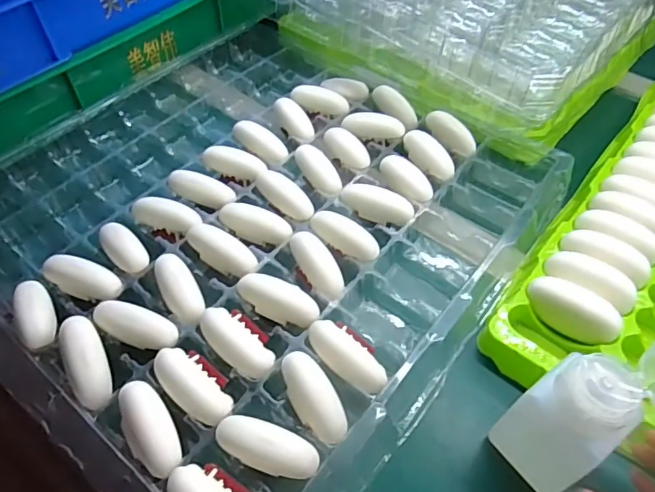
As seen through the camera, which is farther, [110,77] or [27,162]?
[110,77]

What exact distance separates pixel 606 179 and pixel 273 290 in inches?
13.07

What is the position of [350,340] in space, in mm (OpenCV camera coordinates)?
(17, 69, 362)

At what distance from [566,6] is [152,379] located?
507 millimetres

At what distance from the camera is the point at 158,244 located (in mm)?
422

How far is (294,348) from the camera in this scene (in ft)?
1.19

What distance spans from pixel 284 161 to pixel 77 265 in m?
0.21

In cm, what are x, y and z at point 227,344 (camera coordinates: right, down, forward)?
(-7.4, 7.2, 36.2)

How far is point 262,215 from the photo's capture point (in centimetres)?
43.9

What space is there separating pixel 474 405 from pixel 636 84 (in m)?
0.48

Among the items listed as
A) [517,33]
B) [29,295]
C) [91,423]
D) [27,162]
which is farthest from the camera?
[27,162]

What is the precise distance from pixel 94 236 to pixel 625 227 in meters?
0.46

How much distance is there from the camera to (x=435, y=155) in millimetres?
481

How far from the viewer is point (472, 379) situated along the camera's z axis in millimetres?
379

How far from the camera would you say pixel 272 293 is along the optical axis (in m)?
0.38

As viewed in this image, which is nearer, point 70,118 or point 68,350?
point 68,350

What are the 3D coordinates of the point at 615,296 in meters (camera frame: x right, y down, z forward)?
(0.224, 0.039, 0.383)

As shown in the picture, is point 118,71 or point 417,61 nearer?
point 417,61

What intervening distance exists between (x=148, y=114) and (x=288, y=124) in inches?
7.06

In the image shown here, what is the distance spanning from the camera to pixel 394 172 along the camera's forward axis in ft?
1.55

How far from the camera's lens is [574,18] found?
0.48m

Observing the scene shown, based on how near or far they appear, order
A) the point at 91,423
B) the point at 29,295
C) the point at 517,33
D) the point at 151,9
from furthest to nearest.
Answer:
the point at 151,9
the point at 517,33
the point at 29,295
the point at 91,423

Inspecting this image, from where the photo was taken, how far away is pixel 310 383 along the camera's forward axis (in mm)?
338
